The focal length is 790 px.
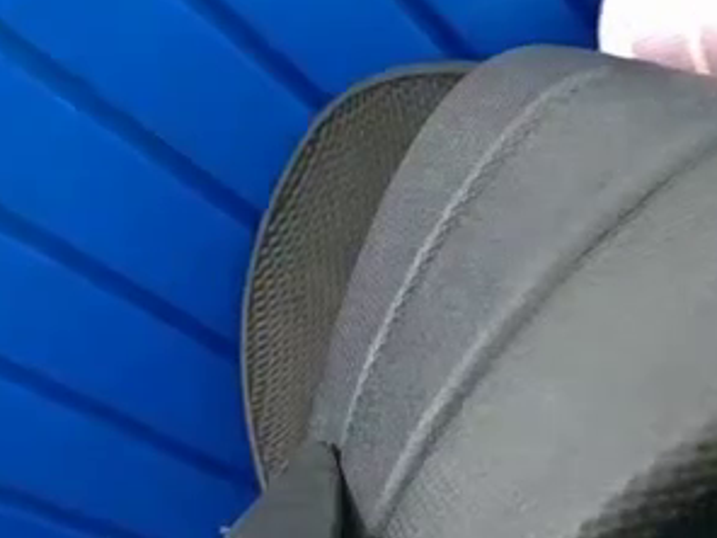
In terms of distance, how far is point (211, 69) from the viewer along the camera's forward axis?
0.557ft

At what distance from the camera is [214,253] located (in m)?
0.185

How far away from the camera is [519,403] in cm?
7.9

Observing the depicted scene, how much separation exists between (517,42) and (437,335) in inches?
4.86

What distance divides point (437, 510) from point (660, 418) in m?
0.023

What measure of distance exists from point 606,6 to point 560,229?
13.0 centimetres

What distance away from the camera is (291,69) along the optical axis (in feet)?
0.582

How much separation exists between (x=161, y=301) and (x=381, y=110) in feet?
0.234

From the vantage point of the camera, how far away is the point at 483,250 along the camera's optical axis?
0.100 meters

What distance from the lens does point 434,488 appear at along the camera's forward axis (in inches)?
3.13

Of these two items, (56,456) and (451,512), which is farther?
(56,456)

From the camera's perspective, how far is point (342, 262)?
0.149m

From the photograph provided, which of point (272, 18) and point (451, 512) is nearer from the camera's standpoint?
point (451, 512)

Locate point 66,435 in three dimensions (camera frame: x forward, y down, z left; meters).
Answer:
(0.186, 0.041, 0.073)

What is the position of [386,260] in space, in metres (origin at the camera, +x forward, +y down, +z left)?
(0.118, -0.001, -0.004)

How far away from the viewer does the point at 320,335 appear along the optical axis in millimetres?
148

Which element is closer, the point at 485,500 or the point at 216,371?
the point at 485,500
